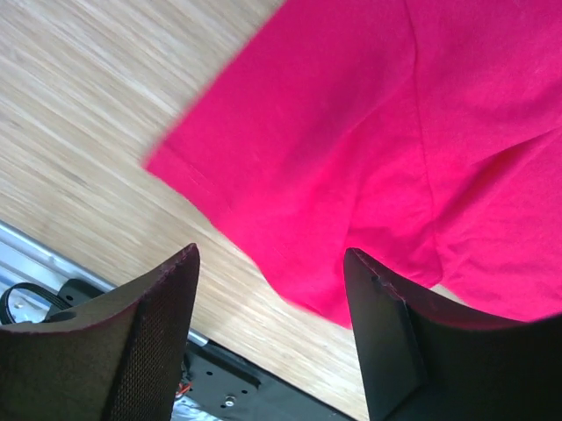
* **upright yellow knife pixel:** not in the image
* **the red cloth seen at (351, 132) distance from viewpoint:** 19.3 centimetres
